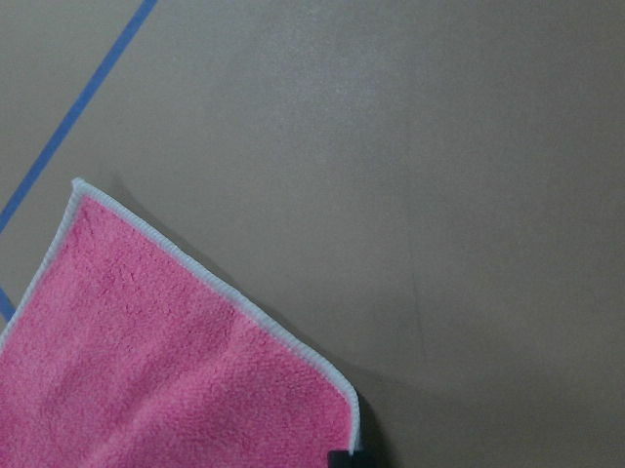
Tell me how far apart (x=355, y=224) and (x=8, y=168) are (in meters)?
0.24

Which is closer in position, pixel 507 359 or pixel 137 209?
pixel 507 359

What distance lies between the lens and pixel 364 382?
18.8 centimetres

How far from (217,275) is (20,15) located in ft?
0.84

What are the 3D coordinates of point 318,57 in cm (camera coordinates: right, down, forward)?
(0.3, -8.7, 22.3)

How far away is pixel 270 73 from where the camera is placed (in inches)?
9.15

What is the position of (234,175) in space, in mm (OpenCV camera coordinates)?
(-40, -29, 230)

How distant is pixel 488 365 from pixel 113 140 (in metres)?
0.23

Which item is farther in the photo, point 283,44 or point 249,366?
point 283,44

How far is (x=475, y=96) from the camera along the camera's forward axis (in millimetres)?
192

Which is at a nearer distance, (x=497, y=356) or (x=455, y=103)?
(x=497, y=356)

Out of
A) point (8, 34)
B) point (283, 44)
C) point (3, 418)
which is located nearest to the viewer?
point (283, 44)

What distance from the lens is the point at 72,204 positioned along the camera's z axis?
10.35 inches

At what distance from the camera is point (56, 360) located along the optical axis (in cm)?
24.7

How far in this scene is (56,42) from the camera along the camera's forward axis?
0.983ft

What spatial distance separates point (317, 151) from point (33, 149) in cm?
19.8

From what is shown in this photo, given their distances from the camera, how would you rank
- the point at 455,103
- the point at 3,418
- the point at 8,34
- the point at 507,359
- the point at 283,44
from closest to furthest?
1. the point at 507,359
2. the point at 455,103
3. the point at 283,44
4. the point at 3,418
5. the point at 8,34

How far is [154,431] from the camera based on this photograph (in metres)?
0.21

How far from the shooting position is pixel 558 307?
0.17 meters

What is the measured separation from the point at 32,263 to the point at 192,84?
0.15m

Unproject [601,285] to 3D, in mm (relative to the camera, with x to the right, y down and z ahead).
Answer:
(105, 19, 163)

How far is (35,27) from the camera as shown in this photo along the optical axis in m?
0.31

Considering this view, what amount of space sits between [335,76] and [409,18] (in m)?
0.04
